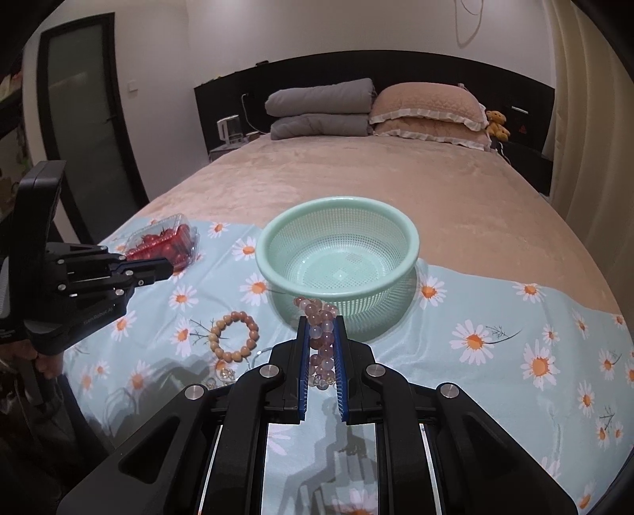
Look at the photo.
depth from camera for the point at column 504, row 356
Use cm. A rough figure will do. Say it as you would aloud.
twenty-one centimetres
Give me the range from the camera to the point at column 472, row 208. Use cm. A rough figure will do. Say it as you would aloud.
forty-eight centimetres
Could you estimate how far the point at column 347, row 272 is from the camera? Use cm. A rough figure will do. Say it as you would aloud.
thirty-six centimetres
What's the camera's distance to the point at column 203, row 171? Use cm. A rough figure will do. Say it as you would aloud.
ninety-eight centimetres
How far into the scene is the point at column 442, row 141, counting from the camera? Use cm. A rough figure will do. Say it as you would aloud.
one hundred six centimetres
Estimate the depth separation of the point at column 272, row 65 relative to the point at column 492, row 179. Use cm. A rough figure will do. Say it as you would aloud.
seventy-seven centimetres
